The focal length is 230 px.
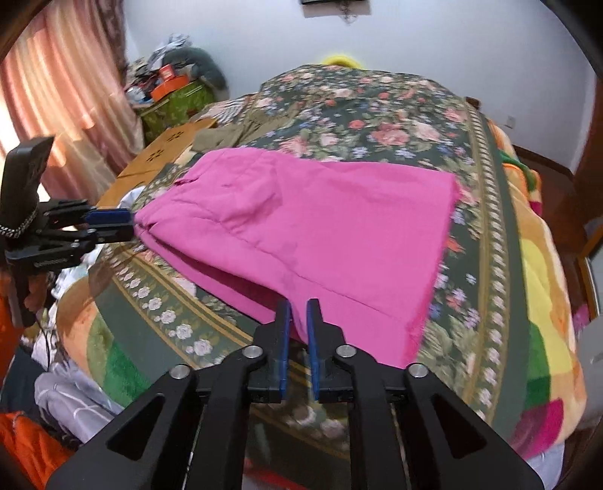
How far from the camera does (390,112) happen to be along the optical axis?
0.360 m

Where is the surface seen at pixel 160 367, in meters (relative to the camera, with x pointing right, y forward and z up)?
(-0.081, 0.111, -0.071)

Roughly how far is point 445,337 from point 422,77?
704mm

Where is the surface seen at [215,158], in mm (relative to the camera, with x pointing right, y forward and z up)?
(-97, 259, 112)

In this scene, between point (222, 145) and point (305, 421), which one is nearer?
point (305, 421)

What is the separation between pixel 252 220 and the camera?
20.1 cm

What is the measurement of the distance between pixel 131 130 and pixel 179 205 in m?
1.754

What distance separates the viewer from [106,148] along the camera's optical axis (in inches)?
46.33

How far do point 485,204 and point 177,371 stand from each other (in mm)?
350

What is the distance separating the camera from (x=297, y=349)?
130 millimetres

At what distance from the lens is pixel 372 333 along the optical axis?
14.0 centimetres

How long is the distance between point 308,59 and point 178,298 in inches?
64.86

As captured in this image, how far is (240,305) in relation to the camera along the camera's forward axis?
15.0cm

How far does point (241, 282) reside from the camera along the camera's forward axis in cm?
15.8

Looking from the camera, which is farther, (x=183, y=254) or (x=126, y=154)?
(x=126, y=154)

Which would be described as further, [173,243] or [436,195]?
[436,195]

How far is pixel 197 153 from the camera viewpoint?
524mm

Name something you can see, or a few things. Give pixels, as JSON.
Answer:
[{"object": "pink curtain", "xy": [56, 94]}, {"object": "colourful blanket", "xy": [543, 283]}]
